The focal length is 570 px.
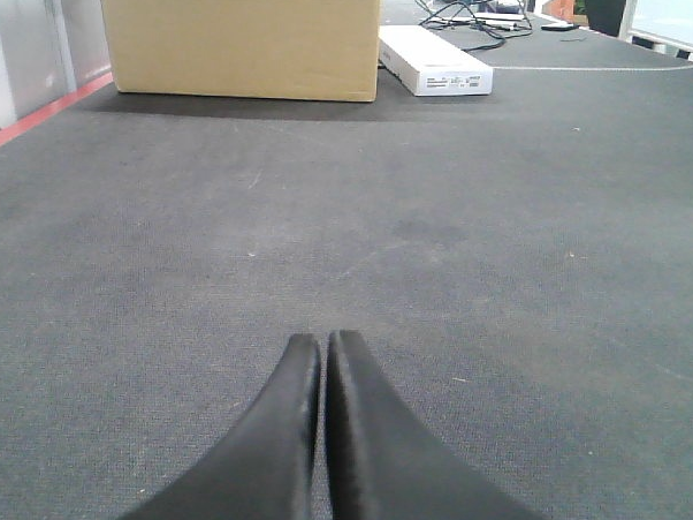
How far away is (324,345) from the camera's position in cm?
10.9

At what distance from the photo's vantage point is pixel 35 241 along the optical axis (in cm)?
50.9

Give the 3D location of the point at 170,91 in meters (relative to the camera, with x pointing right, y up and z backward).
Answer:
(-0.309, 0.296, -0.984)

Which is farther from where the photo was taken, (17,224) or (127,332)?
(17,224)

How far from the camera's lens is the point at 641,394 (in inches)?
14.18

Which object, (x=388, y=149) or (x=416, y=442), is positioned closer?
(x=416, y=442)

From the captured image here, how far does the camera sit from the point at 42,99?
97.9cm

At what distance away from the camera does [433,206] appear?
0.597 meters

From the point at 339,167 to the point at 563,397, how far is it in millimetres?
416

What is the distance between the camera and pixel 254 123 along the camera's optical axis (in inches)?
33.64

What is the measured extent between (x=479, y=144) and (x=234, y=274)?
1.493ft

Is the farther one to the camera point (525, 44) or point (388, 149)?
point (525, 44)

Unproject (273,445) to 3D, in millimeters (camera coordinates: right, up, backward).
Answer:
(-10, -24, -77)

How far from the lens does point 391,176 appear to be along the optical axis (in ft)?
2.214

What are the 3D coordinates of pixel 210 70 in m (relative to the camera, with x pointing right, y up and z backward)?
(-0.235, 0.325, -0.961)

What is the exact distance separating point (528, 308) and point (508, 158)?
1.154 ft

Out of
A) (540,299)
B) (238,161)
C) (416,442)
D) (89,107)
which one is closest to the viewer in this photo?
(416,442)

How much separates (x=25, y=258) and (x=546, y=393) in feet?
1.381

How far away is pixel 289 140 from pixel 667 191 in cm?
46.6

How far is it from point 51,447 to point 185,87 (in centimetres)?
79.0

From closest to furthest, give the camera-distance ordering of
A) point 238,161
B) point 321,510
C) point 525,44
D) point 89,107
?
point 321,510
point 238,161
point 89,107
point 525,44

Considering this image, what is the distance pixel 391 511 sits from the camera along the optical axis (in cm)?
6.3

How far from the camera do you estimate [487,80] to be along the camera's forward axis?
103.2 centimetres
